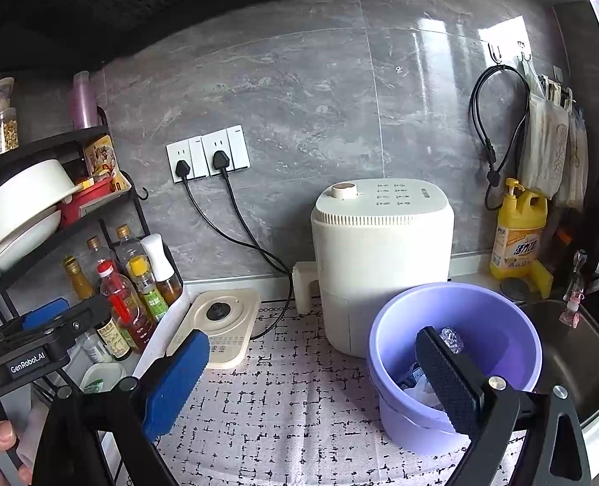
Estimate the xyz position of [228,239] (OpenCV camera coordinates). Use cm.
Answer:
(-15.2, -0.9, 55.2)

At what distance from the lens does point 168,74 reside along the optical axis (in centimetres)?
41.7

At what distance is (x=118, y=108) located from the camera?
446mm

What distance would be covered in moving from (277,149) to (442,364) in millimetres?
474

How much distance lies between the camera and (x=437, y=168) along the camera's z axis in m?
0.471

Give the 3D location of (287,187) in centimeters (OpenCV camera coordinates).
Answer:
(-2.5, -11.1, 51.8)

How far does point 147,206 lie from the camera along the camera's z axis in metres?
0.553

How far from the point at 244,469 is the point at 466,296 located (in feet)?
1.252

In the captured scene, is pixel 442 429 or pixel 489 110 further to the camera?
pixel 489 110

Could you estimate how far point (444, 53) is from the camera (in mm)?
360

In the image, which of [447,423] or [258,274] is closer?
[447,423]

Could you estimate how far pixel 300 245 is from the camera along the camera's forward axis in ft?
1.878

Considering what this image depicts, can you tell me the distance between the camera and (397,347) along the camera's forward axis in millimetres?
309

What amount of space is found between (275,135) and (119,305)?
0.460 metres

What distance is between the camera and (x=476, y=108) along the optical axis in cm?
39.4

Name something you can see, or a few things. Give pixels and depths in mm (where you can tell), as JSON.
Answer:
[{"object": "cream air fryer", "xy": [379, 261], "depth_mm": 309}, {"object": "yellow detergent bottle", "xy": [518, 235], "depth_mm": 427}, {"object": "sink", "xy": [575, 354]}, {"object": "crumpled foil ball", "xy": [452, 339]}, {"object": "lilac plastic bin", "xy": [482, 316], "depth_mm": 269}]

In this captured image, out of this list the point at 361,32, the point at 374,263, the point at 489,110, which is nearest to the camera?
the point at 374,263
